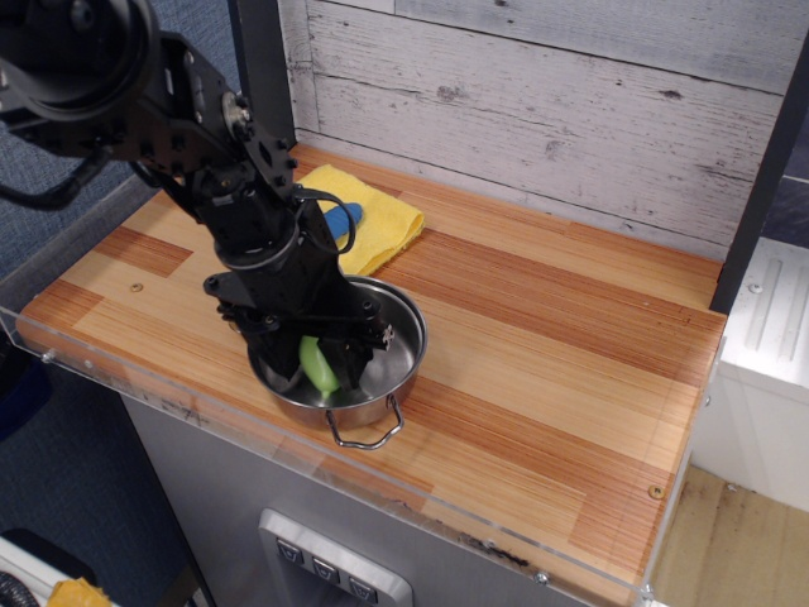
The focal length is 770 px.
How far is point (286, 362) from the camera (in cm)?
43.5
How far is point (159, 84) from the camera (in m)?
0.251
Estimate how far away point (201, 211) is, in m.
0.327
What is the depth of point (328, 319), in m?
0.375
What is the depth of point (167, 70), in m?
0.258
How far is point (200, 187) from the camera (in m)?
0.330
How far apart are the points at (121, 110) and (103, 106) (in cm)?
0.6
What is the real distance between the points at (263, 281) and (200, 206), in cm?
5.3
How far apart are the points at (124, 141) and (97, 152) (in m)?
0.014
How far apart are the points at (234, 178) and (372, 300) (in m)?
0.089
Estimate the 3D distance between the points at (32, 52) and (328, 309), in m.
0.199
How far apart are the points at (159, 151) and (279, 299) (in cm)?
11.4
